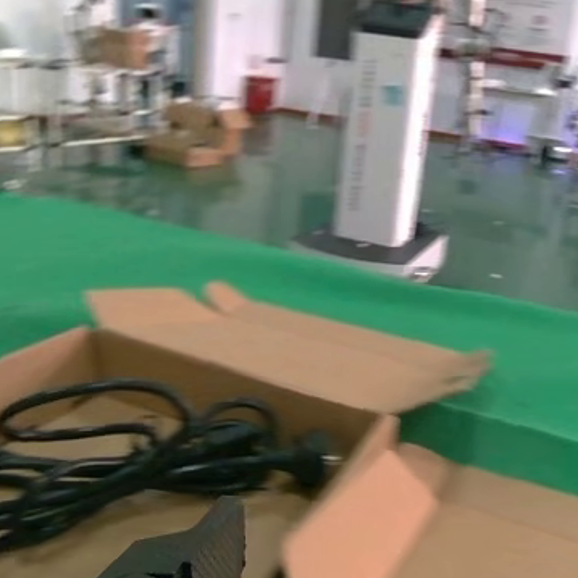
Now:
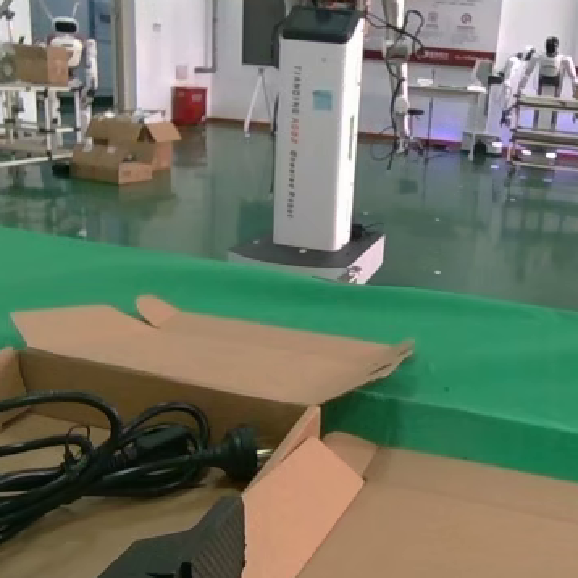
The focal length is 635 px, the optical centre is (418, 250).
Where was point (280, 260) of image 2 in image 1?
[340, 253]
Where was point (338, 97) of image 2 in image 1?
[408, 93]
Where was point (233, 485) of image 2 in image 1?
[300, 491]
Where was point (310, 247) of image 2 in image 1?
[372, 242]
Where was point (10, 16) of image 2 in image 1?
[101, 1]
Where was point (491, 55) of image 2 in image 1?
[563, 59]
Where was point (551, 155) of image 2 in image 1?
out of view
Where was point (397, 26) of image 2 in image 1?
[472, 24]
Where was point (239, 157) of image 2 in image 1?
[305, 148]
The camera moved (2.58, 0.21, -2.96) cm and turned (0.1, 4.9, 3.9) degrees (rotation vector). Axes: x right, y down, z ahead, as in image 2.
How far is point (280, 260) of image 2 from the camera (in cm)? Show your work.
In image 1: (340, 253)
Lens distortion: small
With the camera's turn undone = (340, 253) rotated by (-0.1, -4.9, -3.9) degrees = (285, 261)
Parallax in x = 285 - 280 = 5 px, too small to triangulate
Estimated depth ≈ 250.9 cm
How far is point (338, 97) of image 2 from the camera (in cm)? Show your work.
In image 1: (408, 93)
Lens distortion: small
With the camera's turn undone = (408, 93) rotated by (-0.1, -4.9, -3.9) degrees = (343, 96)
Parallax in x = 343 - 338 = 5 px, too small to triangulate
Estimated depth ≈ 248.0 cm
